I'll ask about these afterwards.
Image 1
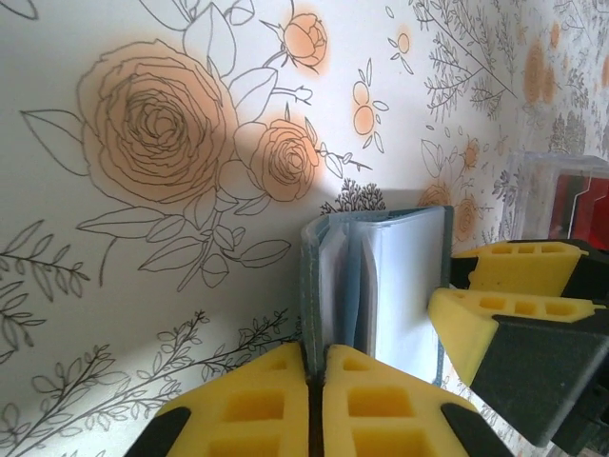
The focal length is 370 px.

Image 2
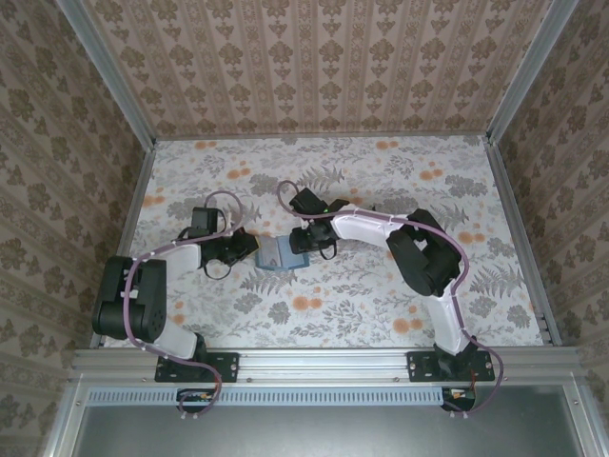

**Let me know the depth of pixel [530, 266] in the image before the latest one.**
188 millimetres

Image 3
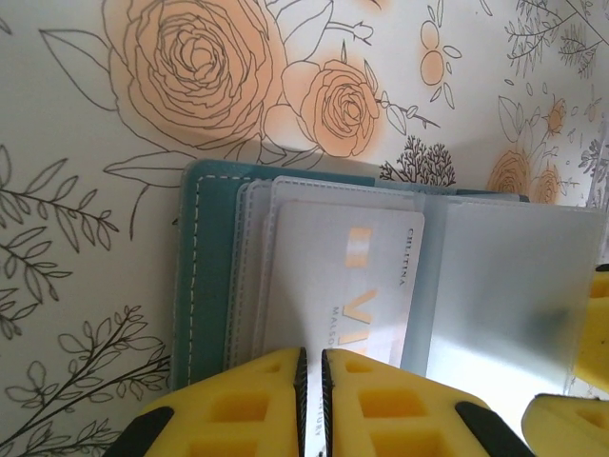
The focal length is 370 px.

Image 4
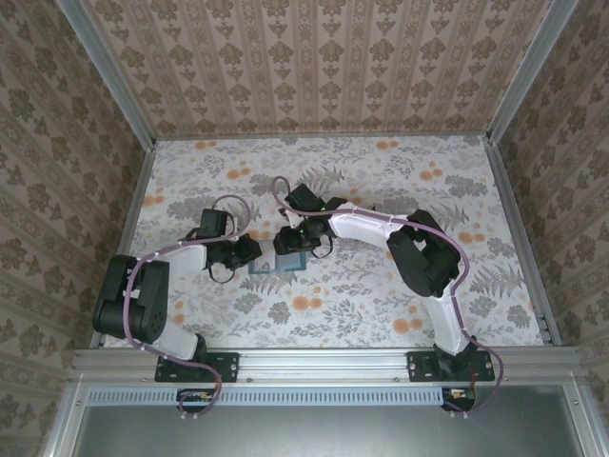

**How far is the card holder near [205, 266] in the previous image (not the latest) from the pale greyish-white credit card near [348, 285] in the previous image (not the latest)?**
38 millimetres

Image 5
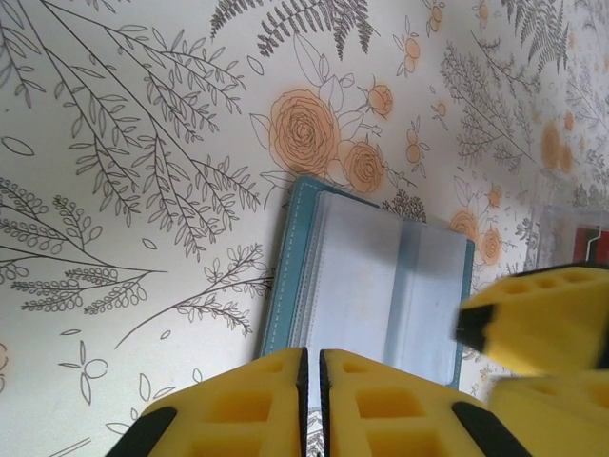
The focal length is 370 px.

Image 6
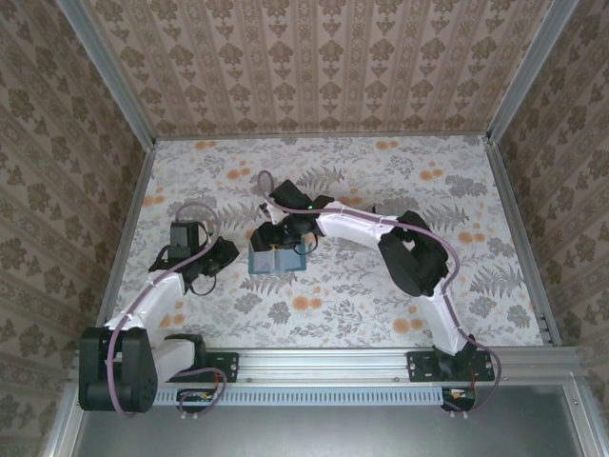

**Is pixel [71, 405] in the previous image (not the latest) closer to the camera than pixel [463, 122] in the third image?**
yes

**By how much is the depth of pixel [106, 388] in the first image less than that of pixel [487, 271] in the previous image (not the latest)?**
188 millimetres

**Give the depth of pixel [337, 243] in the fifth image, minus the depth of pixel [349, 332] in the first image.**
29 millimetres

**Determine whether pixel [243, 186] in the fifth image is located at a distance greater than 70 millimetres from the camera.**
yes

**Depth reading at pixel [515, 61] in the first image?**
247 millimetres

